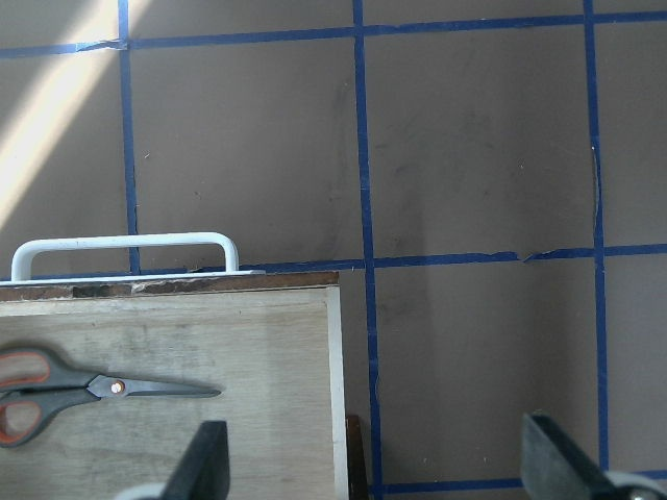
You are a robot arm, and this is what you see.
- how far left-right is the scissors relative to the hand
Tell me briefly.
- 245 mm left, more or less.
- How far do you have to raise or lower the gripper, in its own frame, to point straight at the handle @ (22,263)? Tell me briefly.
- Looks like 29 mm up.
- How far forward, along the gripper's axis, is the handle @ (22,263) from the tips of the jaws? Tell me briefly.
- Close to 197 mm.
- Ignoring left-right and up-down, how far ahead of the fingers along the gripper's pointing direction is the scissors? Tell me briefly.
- Roughly 213 mm.
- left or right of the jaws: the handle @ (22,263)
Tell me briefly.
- Pretty sure it's left.
